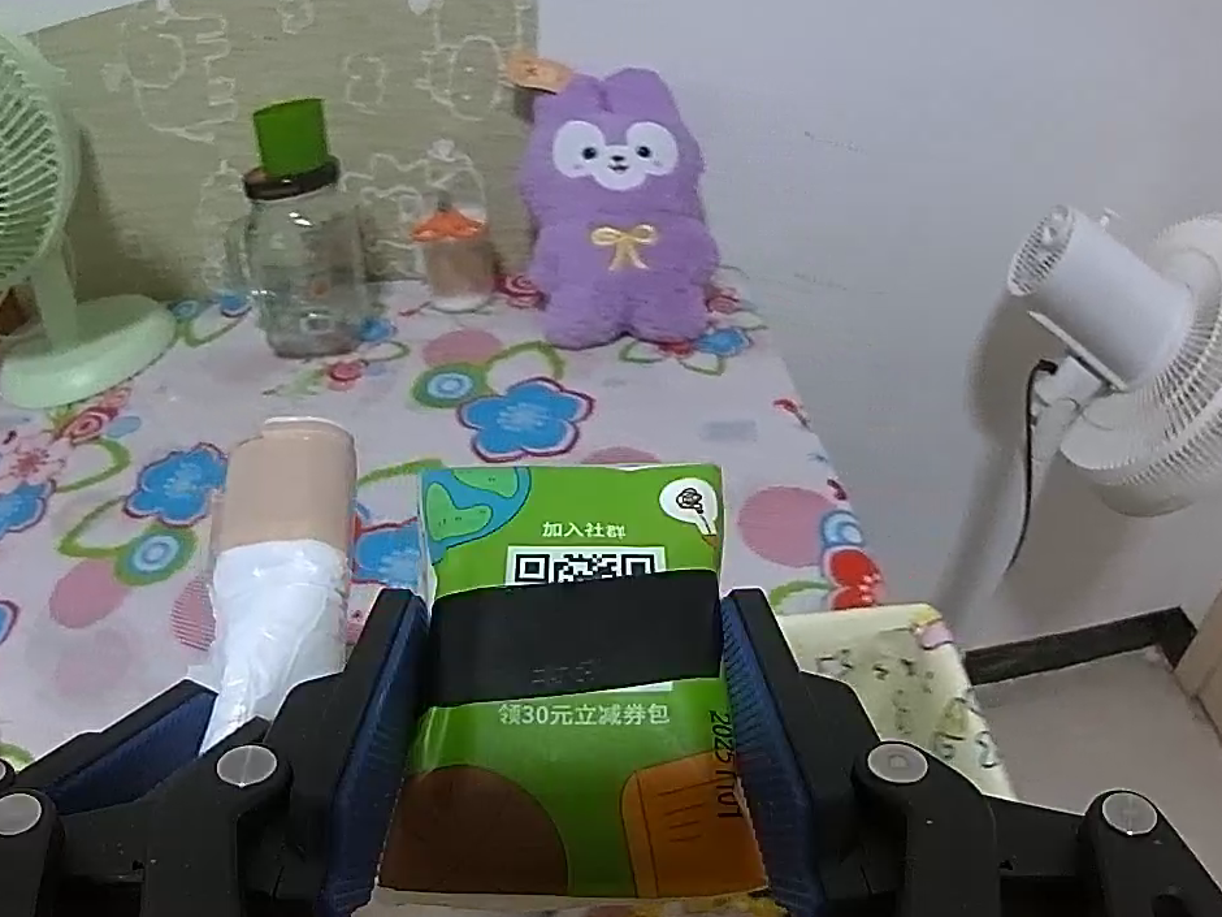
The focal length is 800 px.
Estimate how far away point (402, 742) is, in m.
0.099
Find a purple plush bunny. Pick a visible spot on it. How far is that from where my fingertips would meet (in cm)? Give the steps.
Where the fingertips would meet: at (576, 630), depth ≈ 12.9 cm
Purple plush bunny: at (609, 177), depth ≈ 55.2 cm
Ahead = object depth − fingertip depth = 55.2 − 12.9 = 42.3 cm
Right of the fingertips ≈ 2.7 cm
Down from the fingertips ≈ -20.1 cm
Total distance = √(ahead² + right² + down²) = √(42.3² + 2.7² + (-20.1)²) = 46.9 cm
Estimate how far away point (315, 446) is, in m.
0.165
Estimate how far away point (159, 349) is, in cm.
60.2
